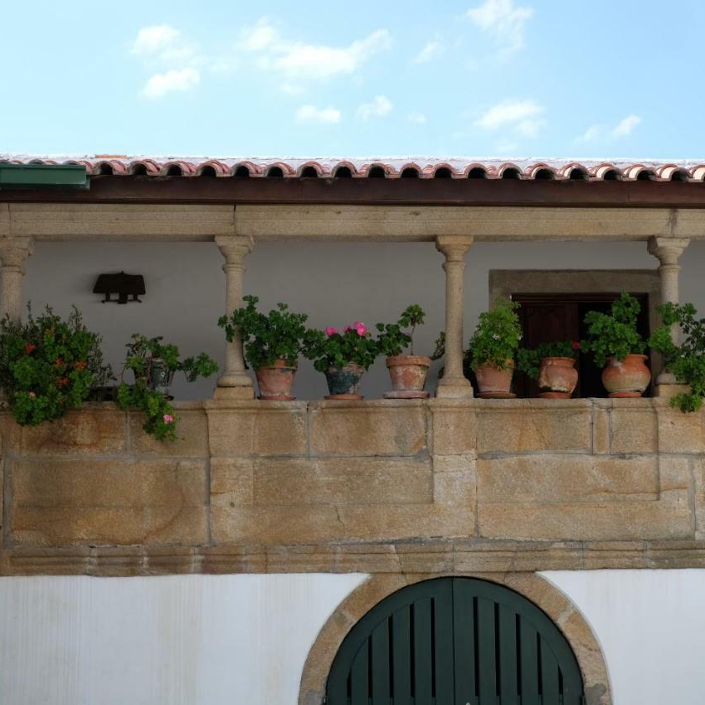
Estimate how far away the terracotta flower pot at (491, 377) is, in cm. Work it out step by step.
Opposite edges: (473, 371), (514, 371)
Physical size ≈ 24.5 cm
Size in the image = 514 − 473 = 41 px
Focal length ≈ 1240 px
Depth = focal length × physical size / size in the image = 1240 × 24.5 / 41 = 741.0 cm
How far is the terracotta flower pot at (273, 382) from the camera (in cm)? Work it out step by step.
Opposite edges: (254, 371), (296, 371)
Physical size ≈ 25.3 cm
Size in the image = 296 − 254 = 42 px
Depth = focal length × physical size / size in the image = 1240 × 25.3 / 42 = 747.0 cm
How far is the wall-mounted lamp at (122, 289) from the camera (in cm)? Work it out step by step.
Opposite edges: (92, 288), (146, 288)
Physical size ≈ 38.4 cm
Size in the image = 146 − 92 = 54 px
Depth = focal length × physical size / size in the image = 1240 × 38.4 / 54 = 881.8 cm
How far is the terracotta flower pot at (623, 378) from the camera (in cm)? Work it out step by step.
Opposite edges: (601, 376), (651, 376)
Physical size ≈ 30.3 cm
Size in the image = 651 − 601 = 50 px
Depth = focal length × physical size / size in the image = 1240 × 30.3 / 50 = 751.4 cm
